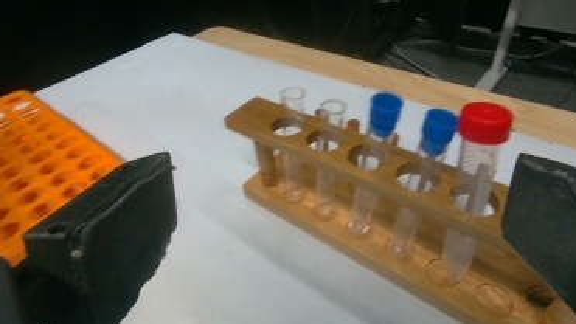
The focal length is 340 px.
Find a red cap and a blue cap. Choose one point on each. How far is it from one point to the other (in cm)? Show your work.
Red cap: at (486, 118), depth ≈ 13.8 cm
Blue cap: at (385, 101), depth ≈ 16.8 cm
Offset in the image plane ≈ 3.6 cm
Depth offset = 16.8 − 13.8 = 3.0 cm
Straight-line distance = √(offset in the image plane² + depth offset²) = √(3.6² + 3.0²) = 4.7 cm
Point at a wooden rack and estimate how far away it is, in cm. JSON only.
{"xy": [499, 298], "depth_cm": 19.7}
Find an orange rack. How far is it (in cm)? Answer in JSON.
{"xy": [42, 160], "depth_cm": 29.0}
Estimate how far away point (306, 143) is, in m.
0.21
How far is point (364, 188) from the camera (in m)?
0.19
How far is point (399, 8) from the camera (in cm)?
186.3
